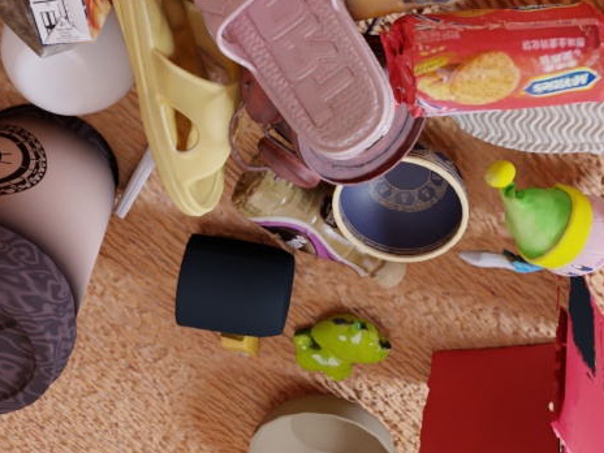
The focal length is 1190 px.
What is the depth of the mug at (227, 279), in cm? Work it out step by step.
Opposite edges: (178, 278), (291, 296)
True size ≈ 10.5 cm
Size in the image = sqrt((291 - 178)^2 + (296 - 278)^2) = 114 px
Distance = focal length * true size / size in the image = 1190 * 10.5 / 114 = 109.6 cm
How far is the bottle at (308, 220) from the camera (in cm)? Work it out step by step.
Opposite edges: (232, 194), (407, 266)
True size ≈ 16.5 cm
Size in the image = sqrt((407 - 232)^2 + (266 - 194)^2) = 189 px
Distance = focal length * true size / size in the image = 1190 * 16.5 / 189 = 103.9 cm
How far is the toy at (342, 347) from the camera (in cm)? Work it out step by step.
Opposite edges: (298, 365), (376, 327)
True size ≈ 8.4 cm
Size in the image = sqrt((376 - 298)^2 + (365 - 327)^2) = 87 px
Distance = focal length * true size / size in the image = 1190 * 8.4 / 87 = 114.9 cm
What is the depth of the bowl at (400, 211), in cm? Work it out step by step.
Opposite edges: (346, 238), (462, 180)
True size ≈ 10.9 cm
Size in the image = sqrt((462 - 346)^2 + (238 - 180)^2) = 130 px
Distance = focal length * true size / size in the image = 1190 * 10.9 / 130 = 99.8 cm
